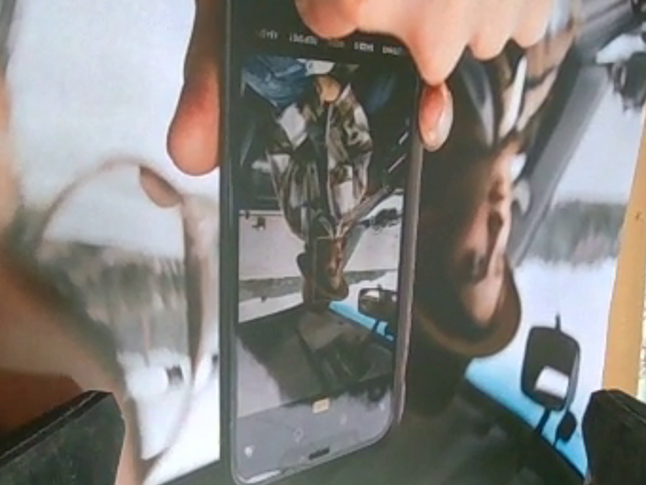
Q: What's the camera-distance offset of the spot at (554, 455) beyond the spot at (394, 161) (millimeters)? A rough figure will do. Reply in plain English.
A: About 112 millimetres further away.
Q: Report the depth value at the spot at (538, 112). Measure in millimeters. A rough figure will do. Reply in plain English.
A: Maybe 270 millimetres.
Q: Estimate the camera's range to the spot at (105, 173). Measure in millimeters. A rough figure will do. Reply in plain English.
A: It's 147 millimetres away.
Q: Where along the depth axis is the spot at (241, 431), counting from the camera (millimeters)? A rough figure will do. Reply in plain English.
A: I'd estimate 183 millimetres.
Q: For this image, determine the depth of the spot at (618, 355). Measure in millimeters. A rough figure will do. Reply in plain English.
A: Roughly 360 millimetres from the viewpoint.
